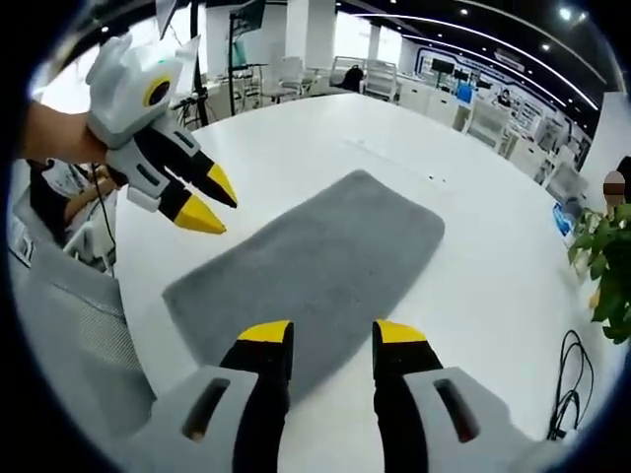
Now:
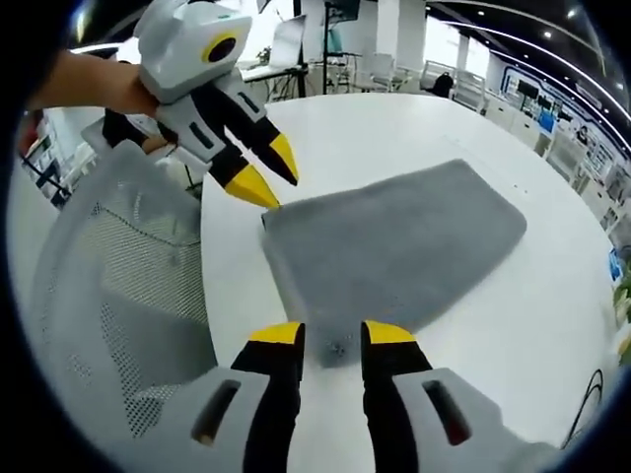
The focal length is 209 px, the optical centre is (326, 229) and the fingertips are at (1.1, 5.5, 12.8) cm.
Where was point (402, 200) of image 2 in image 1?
[313, 229]
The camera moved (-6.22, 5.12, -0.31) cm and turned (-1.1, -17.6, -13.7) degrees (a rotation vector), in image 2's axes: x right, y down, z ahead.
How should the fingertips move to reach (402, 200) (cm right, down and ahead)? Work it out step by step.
In image 1: (313, 229)
Lens distortion: too large to triangulate
Depth by eye ≈ 28.3 cm
Right of the camera ≈ 10.9 cm
Down from the camera ≈ -4.2 cm
From the fingertips = (right, down, depth) − fingertips = (10.9, -4.2, 28.3) − (1.1, 5.5, 12.8) = (9.8, -9.7, 15.5) cm
Is that point where the fingertips would close? no
